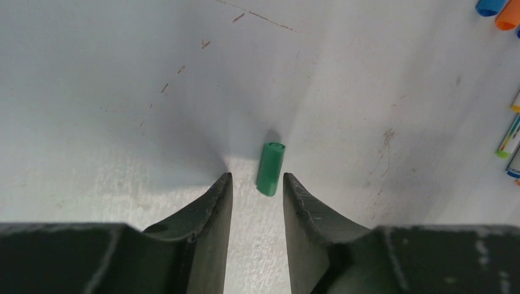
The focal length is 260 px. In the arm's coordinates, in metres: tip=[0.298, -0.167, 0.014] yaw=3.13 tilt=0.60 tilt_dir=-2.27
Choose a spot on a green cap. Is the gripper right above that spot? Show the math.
Green cap: pixel (273, 151)
Where the gripper would land: (251, 171)
Offset right in the image ≈ 0.011 m
Offset up in the image ≈ 0.014 m
Image right, in the arm's axes = (cos(yaw), sin(yaw)) = (cos(3.13), sin(3.13)) = (-1.000, 0.012)
Image up, in the arm's axes = (-sin(yaw), cos(yaw)) = (-0.012, -1.000)
Move = offset right × image right + offset up × image up = 0.011 × (-1.000, 0.012) + 0.014 × (-0.012, -1.000) = (-0.011, -0.014) m
Goal = tip + move = (0.298, -0.167) + (-0.011, -0.014) = (0.287, -0.181) m
Distance to move = √((-0.011)² + (-0.014)²) = 0.018 m
Lined up (within 0.02 m)? 0.018 < 0.02, so yes
